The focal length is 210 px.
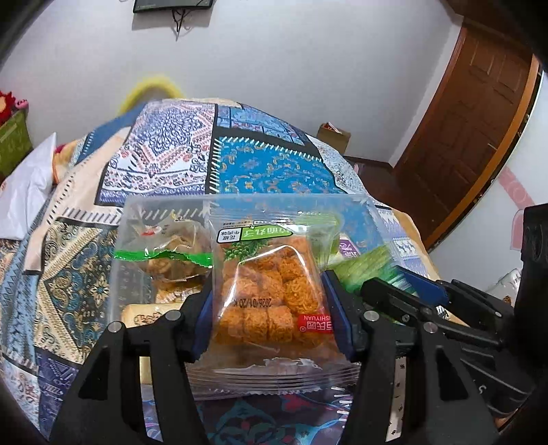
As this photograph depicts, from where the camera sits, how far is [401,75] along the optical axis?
1.14 meters

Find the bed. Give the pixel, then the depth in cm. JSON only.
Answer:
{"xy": [267, 164], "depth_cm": 34.6}

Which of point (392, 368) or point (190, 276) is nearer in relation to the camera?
point (392, 368)

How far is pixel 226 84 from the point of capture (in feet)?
3.24

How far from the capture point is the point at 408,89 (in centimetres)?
125.9

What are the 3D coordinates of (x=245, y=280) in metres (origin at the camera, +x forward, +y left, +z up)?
(0.103, 0.015, -0.030)

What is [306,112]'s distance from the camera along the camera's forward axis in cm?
128.1

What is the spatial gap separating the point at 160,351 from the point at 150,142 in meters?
0.34

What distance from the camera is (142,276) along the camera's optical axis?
128 mm

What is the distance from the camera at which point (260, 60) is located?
0.92 metres

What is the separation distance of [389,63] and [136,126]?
166.8cm

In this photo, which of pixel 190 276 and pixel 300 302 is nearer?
pixel 300 302

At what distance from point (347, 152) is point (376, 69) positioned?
77.9 centimetres

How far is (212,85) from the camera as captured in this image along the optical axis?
3.167ft

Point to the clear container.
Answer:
(118,274)

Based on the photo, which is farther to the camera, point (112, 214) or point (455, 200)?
point (455, 200)

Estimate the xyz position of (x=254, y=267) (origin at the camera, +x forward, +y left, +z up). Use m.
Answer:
(0.108, 0.011, -0.024)

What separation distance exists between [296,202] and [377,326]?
15.0 centimetres

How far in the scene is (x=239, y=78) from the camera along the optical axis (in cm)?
98.1
